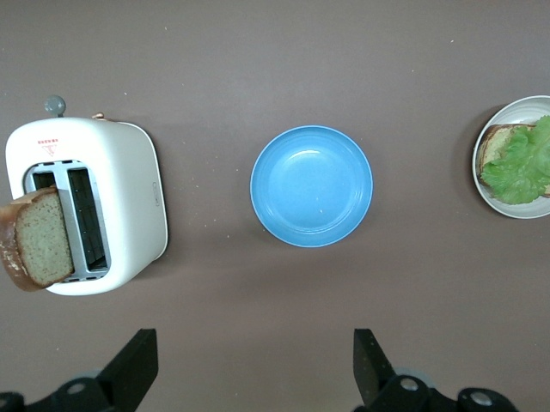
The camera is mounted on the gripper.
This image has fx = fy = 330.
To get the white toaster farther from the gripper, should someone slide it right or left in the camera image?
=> left
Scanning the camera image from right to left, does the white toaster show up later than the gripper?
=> yes
